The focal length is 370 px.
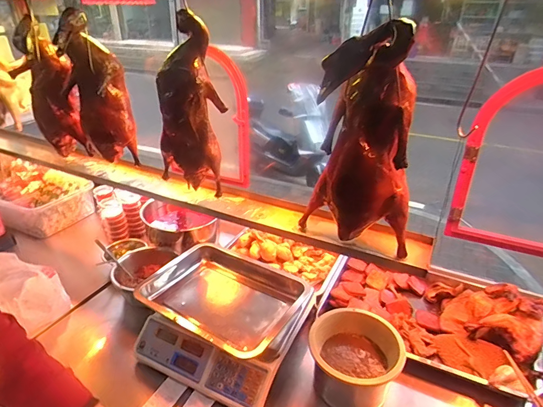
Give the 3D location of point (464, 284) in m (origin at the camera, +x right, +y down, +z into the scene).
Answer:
(0.552, 0.230, 1.044)

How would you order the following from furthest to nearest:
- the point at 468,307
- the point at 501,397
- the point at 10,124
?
the point at 10,124, the point at 468,307, the point at 501,397

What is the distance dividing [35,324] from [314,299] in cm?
71.6

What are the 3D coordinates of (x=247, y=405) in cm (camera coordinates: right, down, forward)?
(-4.8, 40.7, 73.8)

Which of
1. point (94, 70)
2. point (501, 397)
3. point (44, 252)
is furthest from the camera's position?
point (44, 252)

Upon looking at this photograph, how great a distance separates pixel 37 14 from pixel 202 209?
1287mm

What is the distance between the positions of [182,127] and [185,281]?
43.4 cm

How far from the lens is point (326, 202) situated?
743mm

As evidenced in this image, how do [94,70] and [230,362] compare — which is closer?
[230,362]

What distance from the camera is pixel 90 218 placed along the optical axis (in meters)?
1.535

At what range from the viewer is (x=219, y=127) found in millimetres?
1500

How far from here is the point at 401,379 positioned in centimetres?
85.8

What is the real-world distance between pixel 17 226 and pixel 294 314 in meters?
1.104

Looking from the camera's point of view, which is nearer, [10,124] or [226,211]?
[226,211]

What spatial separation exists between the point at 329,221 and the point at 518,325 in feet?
1.667

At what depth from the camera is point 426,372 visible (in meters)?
0.802

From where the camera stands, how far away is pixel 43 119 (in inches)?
39.69

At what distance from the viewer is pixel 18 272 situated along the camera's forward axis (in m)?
1.115

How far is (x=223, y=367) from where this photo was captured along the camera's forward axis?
31.06 inches

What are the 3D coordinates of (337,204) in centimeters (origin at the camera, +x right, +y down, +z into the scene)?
(12.7, 0.3, 70.0)

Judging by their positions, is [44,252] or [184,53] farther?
[44,252]

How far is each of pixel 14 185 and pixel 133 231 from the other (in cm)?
55.5

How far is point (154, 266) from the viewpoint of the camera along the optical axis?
113.2 cm
